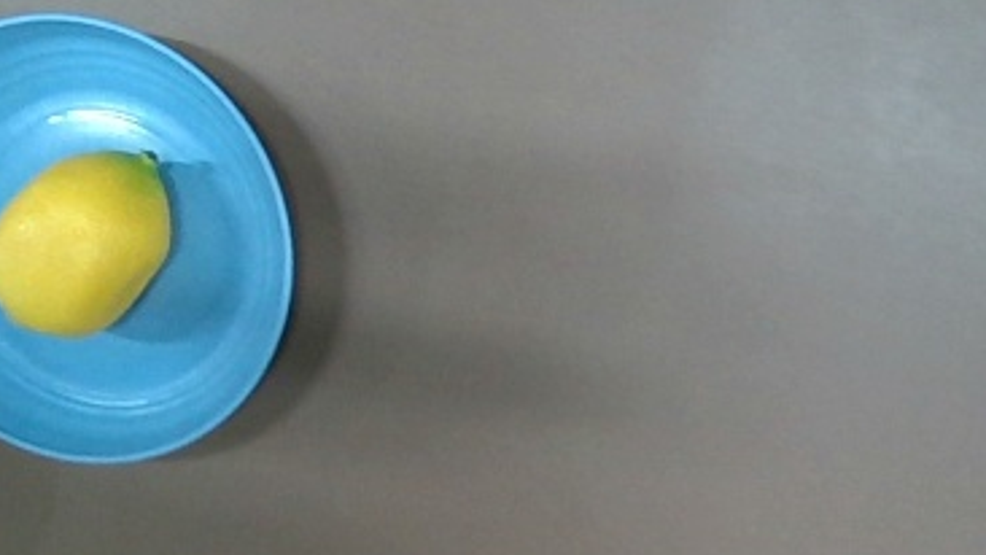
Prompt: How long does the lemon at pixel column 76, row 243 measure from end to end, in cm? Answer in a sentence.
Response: At its longest, the lemon at pixel column 76, row 243 measures roughly 8.6 cm.

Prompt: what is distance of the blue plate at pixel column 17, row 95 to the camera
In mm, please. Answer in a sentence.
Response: Relative to the camera, the blue plate at pixel column 17, row 95 sits at a depth of 454 mm.

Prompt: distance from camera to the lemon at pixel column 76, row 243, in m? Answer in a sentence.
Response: From the lens, the lemon at pixel column 76, row 243 is about 0.418 m away.

